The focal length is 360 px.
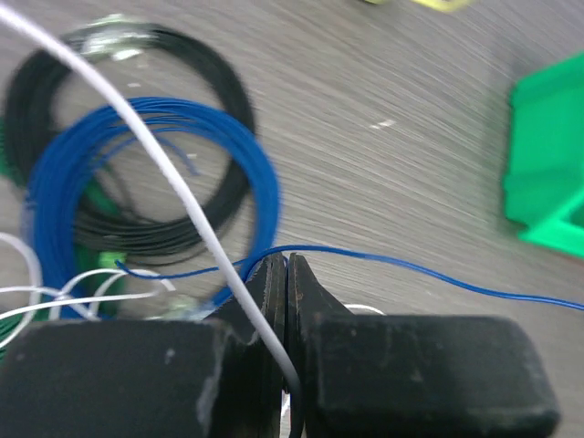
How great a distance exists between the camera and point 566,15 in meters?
0.41

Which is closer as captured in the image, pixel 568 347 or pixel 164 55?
pixel 164 55

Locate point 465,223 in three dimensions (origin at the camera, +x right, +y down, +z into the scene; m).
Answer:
(0.157, 0.002, 0.324)

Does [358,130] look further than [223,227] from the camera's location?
Yes

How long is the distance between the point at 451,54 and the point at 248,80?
20.7cm

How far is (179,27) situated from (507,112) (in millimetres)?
319

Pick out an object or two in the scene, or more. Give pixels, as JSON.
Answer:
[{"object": "black ring", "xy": [219, 91]}, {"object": "thin blue cable", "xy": [429, 270]}, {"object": "thick blue ring", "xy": [64, 182]}, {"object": "white cable", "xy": [155, 151]}]

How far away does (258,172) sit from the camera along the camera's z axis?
0.768ft

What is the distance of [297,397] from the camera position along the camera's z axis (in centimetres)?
5.9

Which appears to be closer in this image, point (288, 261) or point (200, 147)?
point (288, 261)

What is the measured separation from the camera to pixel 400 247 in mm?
292

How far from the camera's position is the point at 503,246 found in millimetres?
340

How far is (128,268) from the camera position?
20.9 centimetres

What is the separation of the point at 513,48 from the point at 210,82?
0.33 metres

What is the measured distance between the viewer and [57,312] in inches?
7.25

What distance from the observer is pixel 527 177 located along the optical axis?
0.32 metres

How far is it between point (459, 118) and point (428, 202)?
91 mm

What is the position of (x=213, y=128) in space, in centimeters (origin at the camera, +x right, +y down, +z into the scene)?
(-4.9, -5.7, 22.1)
